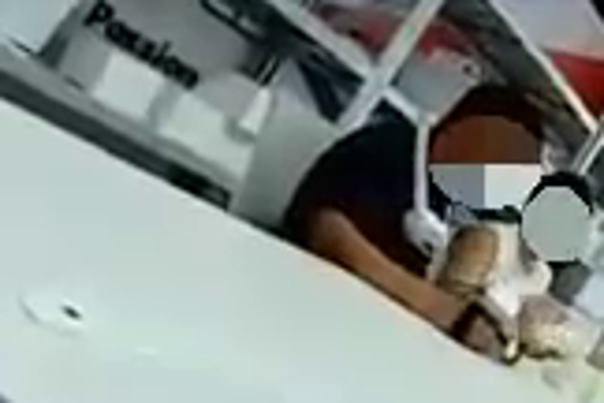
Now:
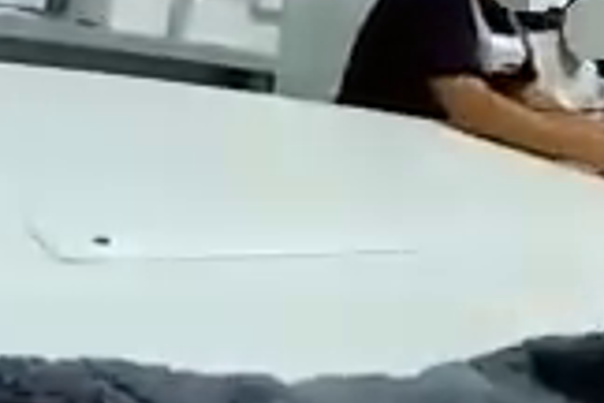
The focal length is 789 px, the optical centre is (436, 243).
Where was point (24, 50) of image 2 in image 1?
[5, 85]
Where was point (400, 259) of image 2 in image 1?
out of view
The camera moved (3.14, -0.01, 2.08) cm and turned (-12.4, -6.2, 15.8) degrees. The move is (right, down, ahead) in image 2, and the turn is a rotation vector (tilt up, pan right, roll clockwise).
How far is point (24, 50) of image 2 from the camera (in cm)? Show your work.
Same point in image 1: (5, 85)
Lens distortion: too large to triangulate
Estimated depth ~ 231.6 cm
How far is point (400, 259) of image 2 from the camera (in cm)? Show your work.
Same point in image 1: out of view, so can't triangulate
Estimated depth ~ 50.9 cm
